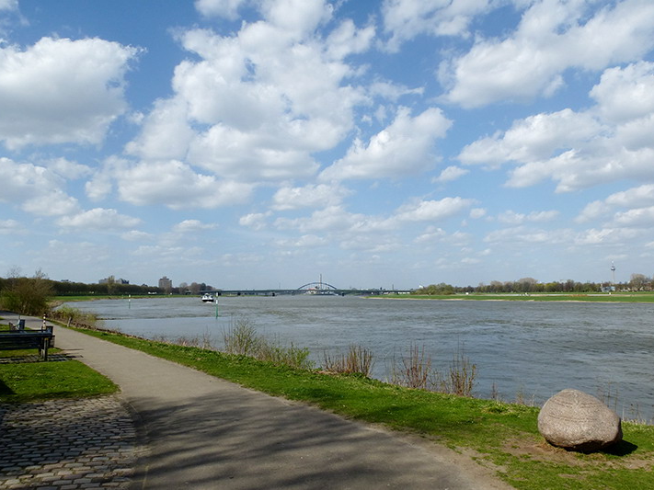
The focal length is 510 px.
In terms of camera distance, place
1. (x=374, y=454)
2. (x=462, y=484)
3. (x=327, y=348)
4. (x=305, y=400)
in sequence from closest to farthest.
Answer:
(x=462, y=484) → (x=374, y=454) → (x=305, y=400) → (x=327, y=348)

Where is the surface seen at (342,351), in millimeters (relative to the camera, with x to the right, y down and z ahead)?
(798, 5385, 25735)

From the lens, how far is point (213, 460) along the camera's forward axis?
21.6 ft

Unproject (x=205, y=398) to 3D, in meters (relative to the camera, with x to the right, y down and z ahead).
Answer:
(-2.48, 3.15, 10.56)

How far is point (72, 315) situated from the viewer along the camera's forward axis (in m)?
41.8

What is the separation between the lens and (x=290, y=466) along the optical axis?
6.34 meters

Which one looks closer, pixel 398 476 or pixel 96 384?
pixel 398 476

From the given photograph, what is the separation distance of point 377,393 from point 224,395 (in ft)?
11.1

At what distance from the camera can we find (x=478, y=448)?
7214mm

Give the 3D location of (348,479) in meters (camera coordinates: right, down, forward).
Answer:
(0.25, 2.71, 5.89)

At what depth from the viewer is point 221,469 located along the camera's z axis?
623 cm

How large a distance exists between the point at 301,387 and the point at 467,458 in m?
5.55

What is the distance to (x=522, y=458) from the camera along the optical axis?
22.2ft

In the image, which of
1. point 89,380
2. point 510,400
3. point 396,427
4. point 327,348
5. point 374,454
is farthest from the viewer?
point 327,348

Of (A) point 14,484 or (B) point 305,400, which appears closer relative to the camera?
(A) point 14,484

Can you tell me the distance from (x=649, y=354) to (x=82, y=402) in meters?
27.4

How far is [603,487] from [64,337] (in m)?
24.4

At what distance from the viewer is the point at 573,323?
50422 mm

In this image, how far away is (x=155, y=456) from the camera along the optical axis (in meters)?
6.81

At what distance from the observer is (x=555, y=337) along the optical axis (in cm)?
3566

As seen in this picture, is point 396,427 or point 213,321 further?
point 213,321

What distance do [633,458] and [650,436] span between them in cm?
179

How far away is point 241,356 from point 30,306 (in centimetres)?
3606
